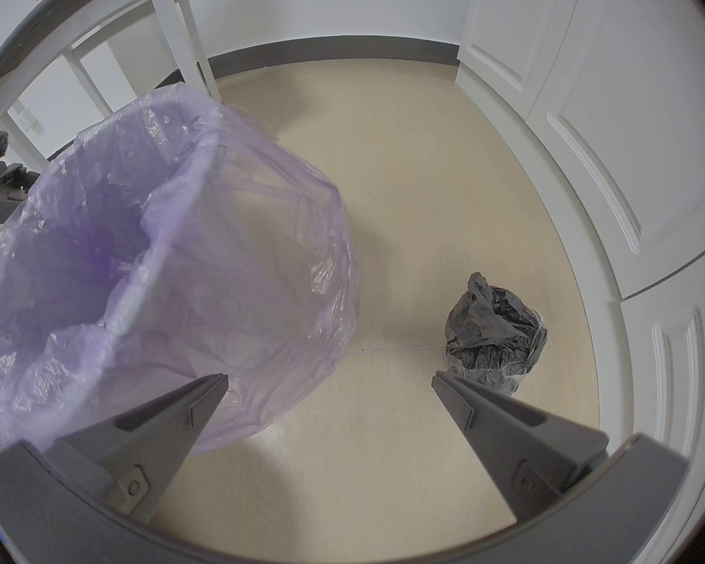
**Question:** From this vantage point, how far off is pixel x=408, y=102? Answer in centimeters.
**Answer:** Roughly 48.9 cm.

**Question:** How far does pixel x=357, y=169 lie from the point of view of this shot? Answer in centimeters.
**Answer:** Roughly 38.3 cm.

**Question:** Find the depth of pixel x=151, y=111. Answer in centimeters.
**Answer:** Roughly 9.4 cm.

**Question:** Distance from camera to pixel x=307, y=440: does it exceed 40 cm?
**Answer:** No.

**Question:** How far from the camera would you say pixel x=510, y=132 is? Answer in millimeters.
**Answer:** Roughly 417 mm.

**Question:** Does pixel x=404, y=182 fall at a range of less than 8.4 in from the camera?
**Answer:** No.

